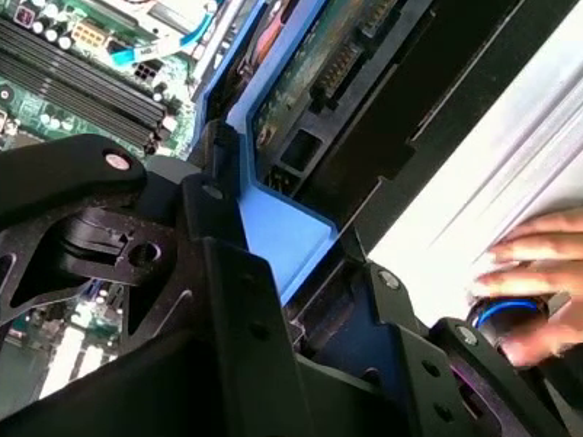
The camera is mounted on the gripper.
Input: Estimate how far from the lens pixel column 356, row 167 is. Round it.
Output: 0.14 m.
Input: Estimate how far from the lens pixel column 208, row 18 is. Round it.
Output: 0.30 m.
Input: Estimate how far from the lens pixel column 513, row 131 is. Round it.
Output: 0.42 m.
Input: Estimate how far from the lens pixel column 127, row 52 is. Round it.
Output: 0.32 m.
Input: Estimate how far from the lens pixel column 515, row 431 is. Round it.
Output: 0.11 m.
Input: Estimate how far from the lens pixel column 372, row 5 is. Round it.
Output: 0.12 m.
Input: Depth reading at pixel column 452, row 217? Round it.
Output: 0.46 m.
